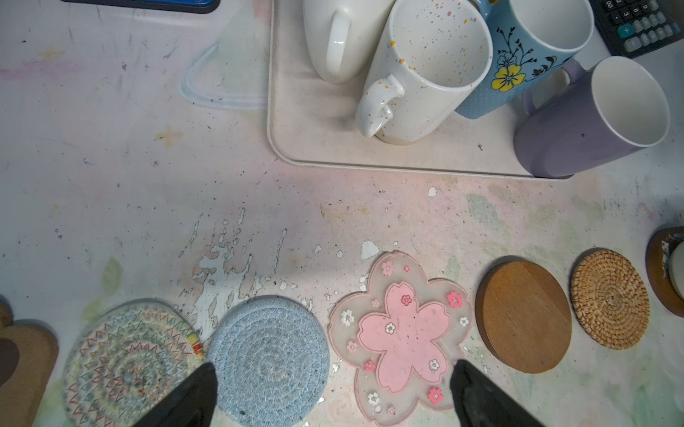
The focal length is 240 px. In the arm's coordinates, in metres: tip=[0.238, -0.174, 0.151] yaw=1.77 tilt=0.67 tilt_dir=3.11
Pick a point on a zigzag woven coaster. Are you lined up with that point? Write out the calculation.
Zigzag woven coaster: at (129, 362)
Where the gripper would land, going straight down: (305, 316)
Gap right in the image ≈ -0.147 m
Gap up in the image ≈ -0.032 m
Image right, in the arm's axes = (cos(yaw), sin(yaw)) = (cos(1.77), sin(1.77)) = (-0.198, 0.980)
Image up, in the arm's axes = (-sin(yaw), cos(yaw)) = (-0.980, -0.198)
Move = gap right * image right + gap up * image up = -0.147 * (-0.198, 0.980) + (-0.032) * (-0.980, -0.198) = (0.060, -0.138) m
Target = tip + move = (0.238, -0.174) + (0.060, -0.138) = (0.298, -0.312) m
Length of the move = sqrt(0.060^2 + (-0.138)^2) = 0.150 m
Lined up (within 0.02 m)? 0.150 >= 0.02, so no
